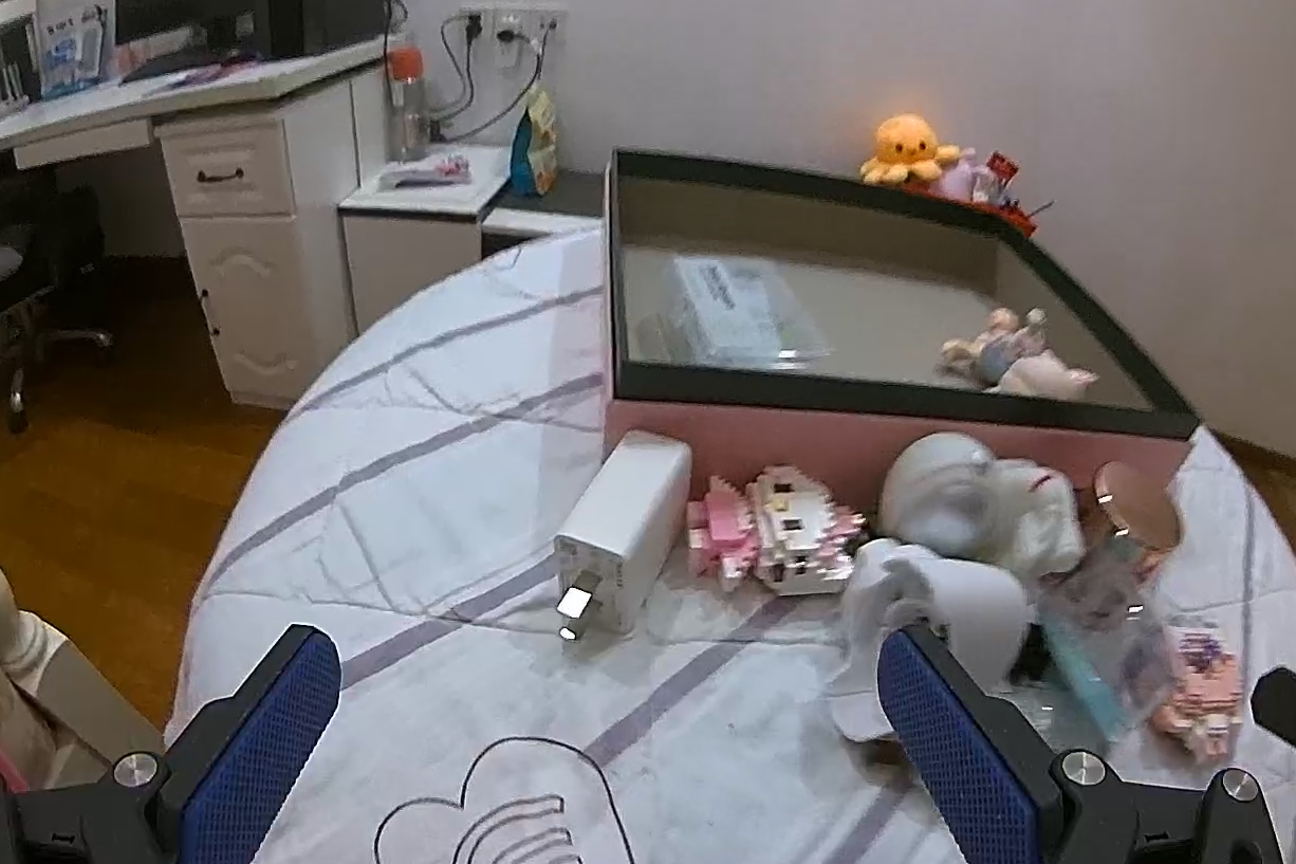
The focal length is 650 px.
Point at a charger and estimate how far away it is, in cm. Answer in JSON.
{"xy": [615, 540], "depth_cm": 16.9}
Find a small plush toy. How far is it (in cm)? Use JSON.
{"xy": [909, 149], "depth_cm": 108.5}
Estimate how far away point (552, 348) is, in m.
0.29
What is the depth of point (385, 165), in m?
1.26
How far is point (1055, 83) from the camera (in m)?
1.04
